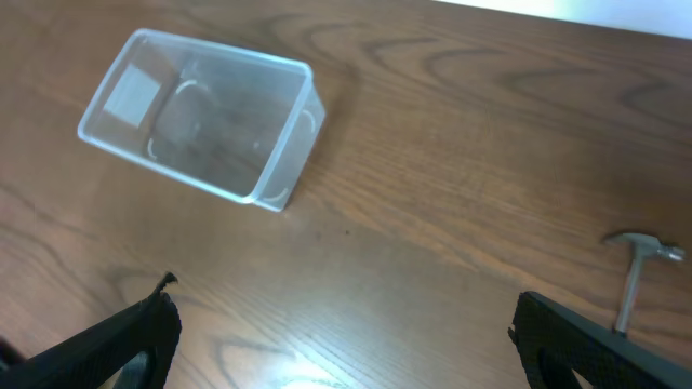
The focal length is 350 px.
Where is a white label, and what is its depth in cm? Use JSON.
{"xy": [135, 91], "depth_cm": 53.1}
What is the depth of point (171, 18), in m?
0.658
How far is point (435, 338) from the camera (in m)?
0.391
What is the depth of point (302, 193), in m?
0.484
